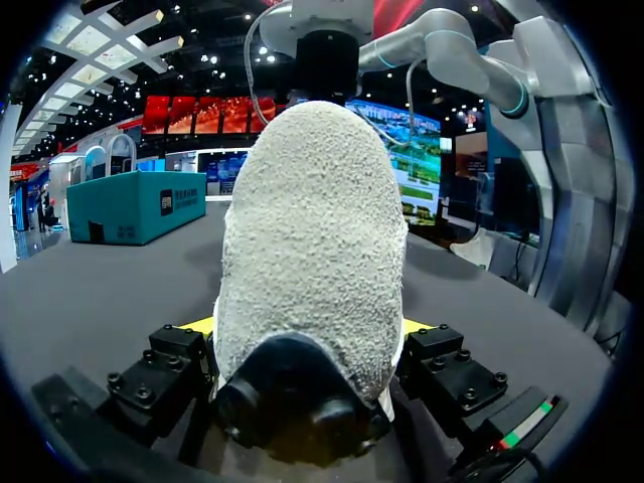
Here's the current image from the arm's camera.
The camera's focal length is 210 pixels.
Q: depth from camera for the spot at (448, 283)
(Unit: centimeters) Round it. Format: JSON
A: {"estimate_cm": 23}
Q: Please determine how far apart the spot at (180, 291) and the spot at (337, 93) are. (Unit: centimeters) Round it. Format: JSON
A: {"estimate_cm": 26}
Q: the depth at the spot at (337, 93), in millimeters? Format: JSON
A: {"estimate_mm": 175}
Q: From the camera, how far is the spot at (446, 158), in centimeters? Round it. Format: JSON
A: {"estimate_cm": 437}
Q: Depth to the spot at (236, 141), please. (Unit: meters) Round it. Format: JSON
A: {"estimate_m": 4.75}
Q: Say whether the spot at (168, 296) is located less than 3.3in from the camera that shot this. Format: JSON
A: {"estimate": false}
